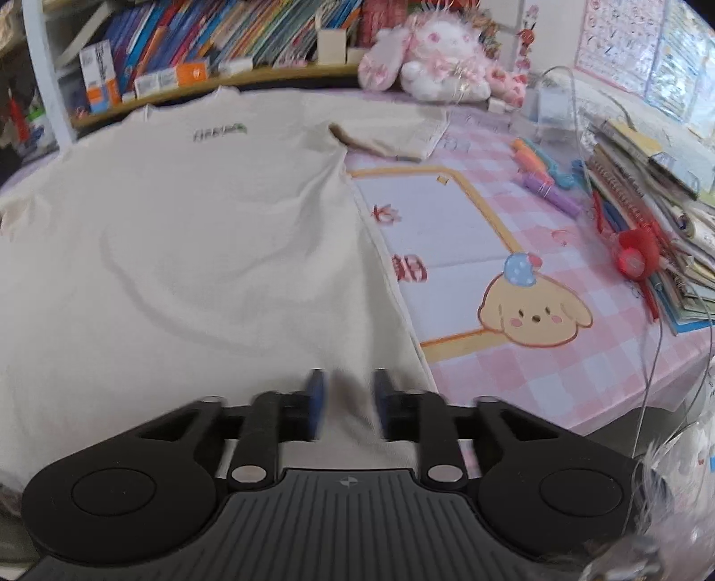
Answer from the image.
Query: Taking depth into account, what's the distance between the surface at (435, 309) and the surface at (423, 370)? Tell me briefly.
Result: The distance separating the surface at (435, 309) and the surface at (423, 370) is roughly 4.9 centimetres.
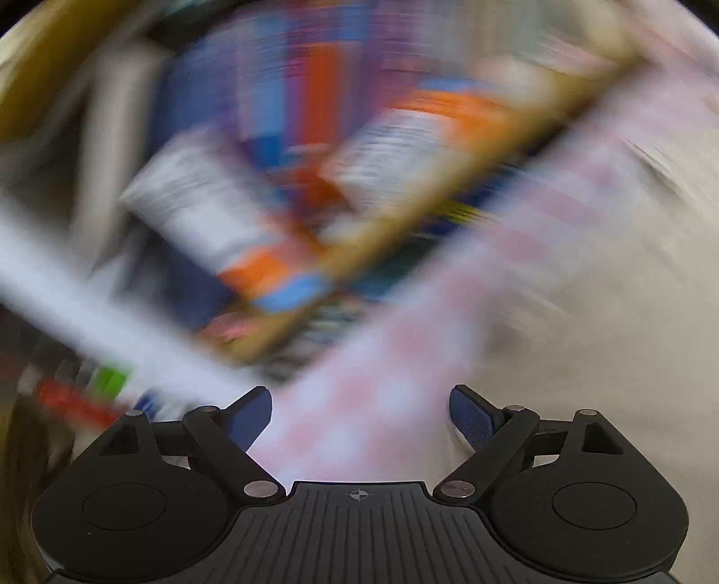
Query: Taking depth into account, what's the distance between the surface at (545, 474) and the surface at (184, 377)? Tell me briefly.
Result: The distance separating the surface at (545, 474) and the surface at (184, 377) is roughly 24.9 centimetres.
